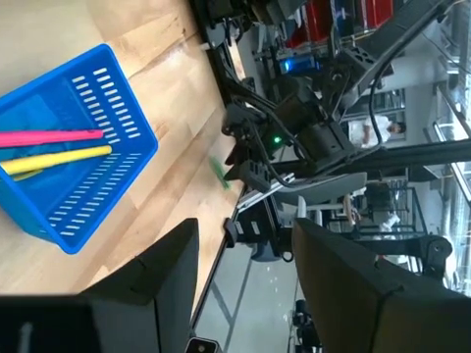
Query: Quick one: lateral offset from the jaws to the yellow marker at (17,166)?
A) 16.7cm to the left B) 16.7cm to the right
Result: A)
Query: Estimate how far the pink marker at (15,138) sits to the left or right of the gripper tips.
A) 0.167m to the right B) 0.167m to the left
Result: B)
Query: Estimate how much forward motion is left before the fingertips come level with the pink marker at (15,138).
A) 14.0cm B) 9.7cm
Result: A)
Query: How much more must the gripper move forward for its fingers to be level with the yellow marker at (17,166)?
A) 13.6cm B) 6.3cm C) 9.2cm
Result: A)
